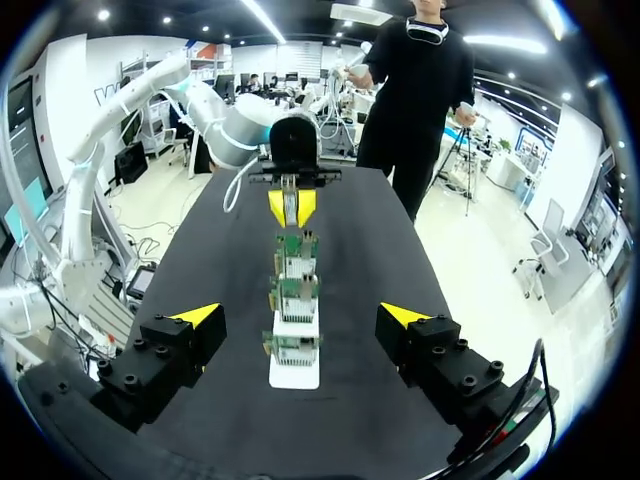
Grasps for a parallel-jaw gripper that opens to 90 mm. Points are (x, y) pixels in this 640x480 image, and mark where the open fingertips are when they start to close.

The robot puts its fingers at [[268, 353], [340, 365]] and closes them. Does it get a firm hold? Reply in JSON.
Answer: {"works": false, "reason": "misses"}

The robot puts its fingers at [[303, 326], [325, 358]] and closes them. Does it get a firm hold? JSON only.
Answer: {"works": true}

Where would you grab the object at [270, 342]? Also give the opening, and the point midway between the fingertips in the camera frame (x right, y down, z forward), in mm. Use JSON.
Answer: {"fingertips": [[261, 333], [330, 349]], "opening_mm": 84, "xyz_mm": [-16, 126, 223]}

